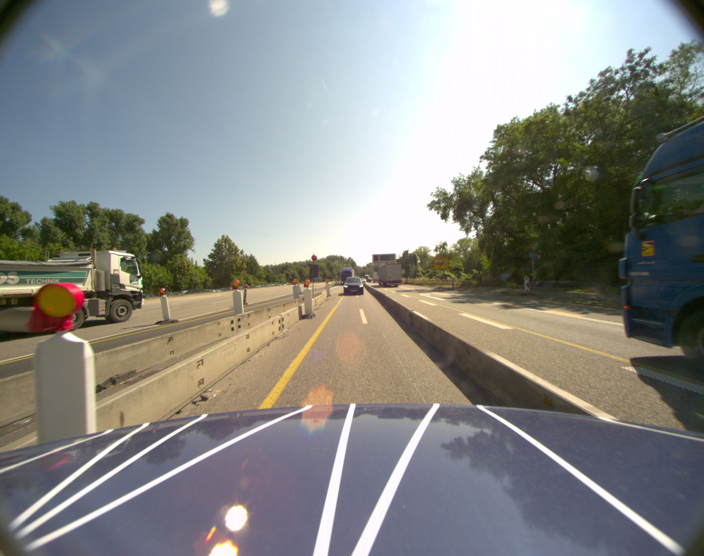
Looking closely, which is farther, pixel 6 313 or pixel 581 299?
pixel 581 299

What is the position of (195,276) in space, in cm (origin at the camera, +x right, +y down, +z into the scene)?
(-2814, -73, 4410)

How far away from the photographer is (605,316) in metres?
9.16

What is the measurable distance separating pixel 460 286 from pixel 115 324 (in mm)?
33375

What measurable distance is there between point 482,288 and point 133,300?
100.0 feet

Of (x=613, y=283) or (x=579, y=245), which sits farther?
(x=579, y=245)

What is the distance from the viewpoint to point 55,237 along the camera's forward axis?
49.5 metres

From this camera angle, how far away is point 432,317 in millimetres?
9897

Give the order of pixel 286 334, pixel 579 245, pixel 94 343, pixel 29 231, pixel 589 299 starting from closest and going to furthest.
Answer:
pixel 286 334 → pixel 94 343 → pixel 589 299 → pixel 579 245 → pixel 29 231

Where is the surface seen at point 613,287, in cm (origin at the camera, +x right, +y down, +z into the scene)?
(1710, 44, 1624)

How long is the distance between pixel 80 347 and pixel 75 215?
70218 mm

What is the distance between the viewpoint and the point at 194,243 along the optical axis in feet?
259

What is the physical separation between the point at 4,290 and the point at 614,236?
36556 millimetres

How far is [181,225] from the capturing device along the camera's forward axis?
76.1 meters

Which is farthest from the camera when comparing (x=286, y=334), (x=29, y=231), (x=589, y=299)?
(x=29, y=231)

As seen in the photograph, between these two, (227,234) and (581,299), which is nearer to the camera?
(581,299)

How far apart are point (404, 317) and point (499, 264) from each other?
33.8 meters

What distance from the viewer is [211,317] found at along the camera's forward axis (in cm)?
1283

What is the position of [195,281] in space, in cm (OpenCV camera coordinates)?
(-2815, 8, 4420)

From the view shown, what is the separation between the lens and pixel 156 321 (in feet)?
40.2

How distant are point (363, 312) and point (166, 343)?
26.8ft

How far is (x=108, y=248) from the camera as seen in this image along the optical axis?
5724 cm

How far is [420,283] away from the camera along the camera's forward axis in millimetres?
46425
